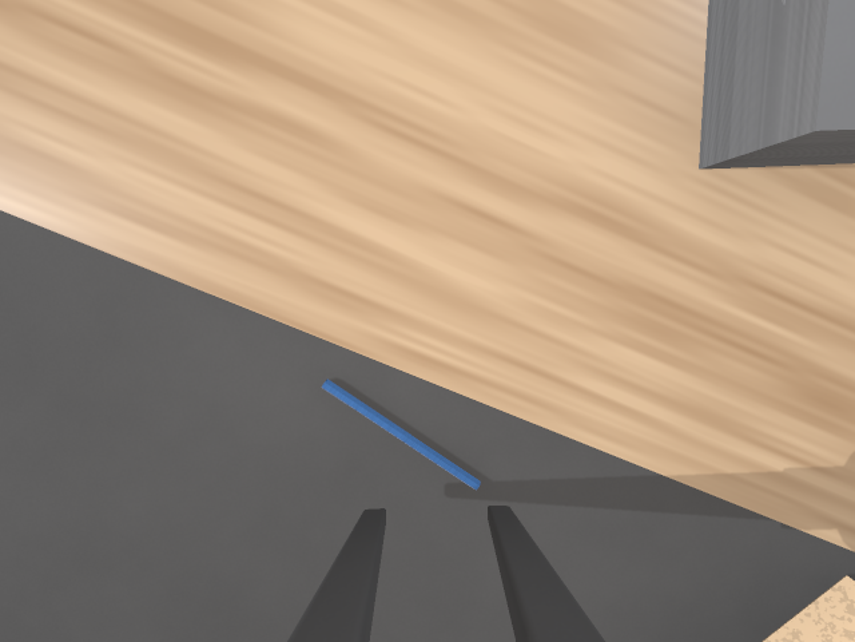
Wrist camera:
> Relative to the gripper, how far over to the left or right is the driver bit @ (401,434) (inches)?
left by 0.4 in
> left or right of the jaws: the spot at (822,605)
right
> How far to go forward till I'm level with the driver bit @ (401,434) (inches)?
roughly 0.4 in
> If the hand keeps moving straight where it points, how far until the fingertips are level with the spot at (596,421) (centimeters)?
roughly 1.3 cm
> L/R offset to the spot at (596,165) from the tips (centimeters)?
right by 4.5 cm
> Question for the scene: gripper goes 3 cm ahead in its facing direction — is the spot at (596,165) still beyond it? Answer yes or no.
no
